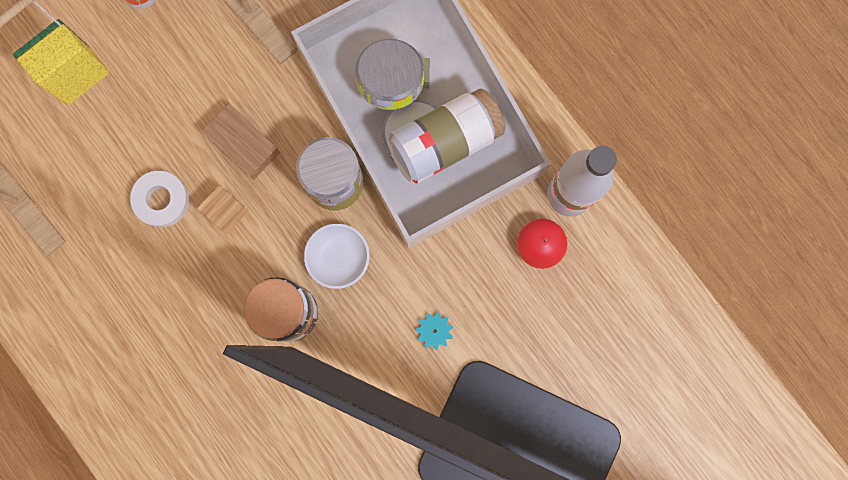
Does the jar near x=280, y=310 sit beyond the 200 centimetres mark from the camera?
=> no
So how far is the bowl near x=336, y=256 from the sponge near x=61, y=63, in centimeters? Roughly is fine. Leave out the unit.
=> 42
Tell me how far into the scene the surface at x=319, y=65 sits, measured from the camera. I need it in centimeters. Roughly is fine. Leave out the unit.
=> 129
Determine whether the sponge near x=61, y=63 is positioned farther from the camera than the bowl near x=336, y=256.
=> no
Report the depth value at the cube near x=222, y=209. I need it in centimeters. Roughly is fine. Leave out the unit.
=> 123
Between the jar near x=280, y=310 and the cube near x=222, y=209, what's the distance, in centimeters? Roughly is fine. Leave out the unit.
=> 19
The surface at x=382, y=15 farther than the surface at x=295, y=323 by, in centimeters? Roughly is fine. Leave out the unit.
=> 19
